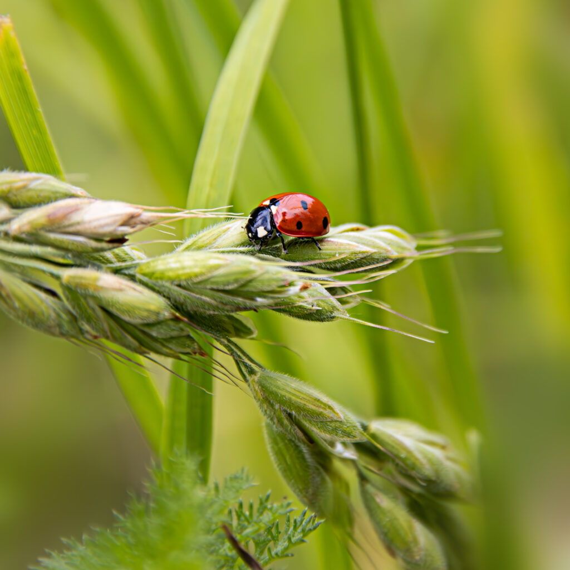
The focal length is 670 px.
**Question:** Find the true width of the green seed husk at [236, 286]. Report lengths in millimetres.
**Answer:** 4

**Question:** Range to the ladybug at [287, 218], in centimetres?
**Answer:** 6.2

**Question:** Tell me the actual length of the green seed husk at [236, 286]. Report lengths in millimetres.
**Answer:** 15

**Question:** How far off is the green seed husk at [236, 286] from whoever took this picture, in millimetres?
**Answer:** 49

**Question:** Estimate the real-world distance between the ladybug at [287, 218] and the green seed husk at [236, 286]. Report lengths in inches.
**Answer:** 0.6

